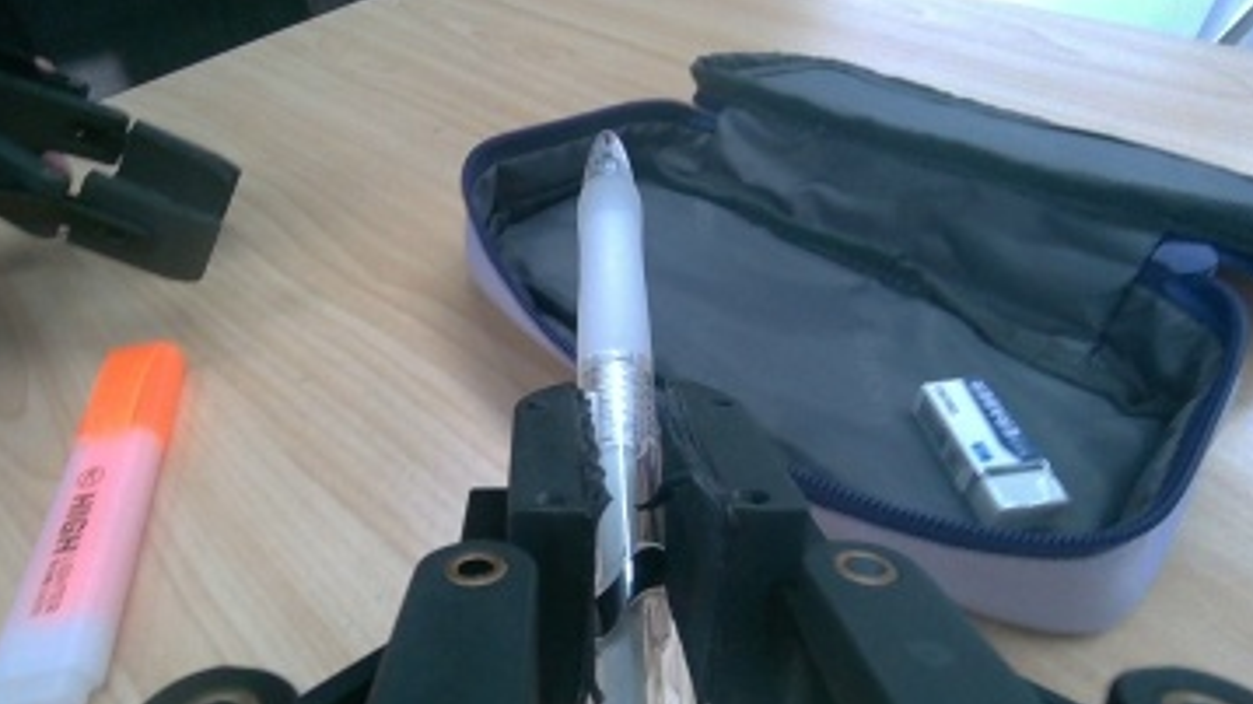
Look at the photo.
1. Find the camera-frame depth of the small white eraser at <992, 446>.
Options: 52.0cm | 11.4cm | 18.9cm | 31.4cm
18.9cm
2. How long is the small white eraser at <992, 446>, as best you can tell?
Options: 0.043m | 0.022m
0.043m
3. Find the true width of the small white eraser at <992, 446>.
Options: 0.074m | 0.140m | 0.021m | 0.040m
0.021m
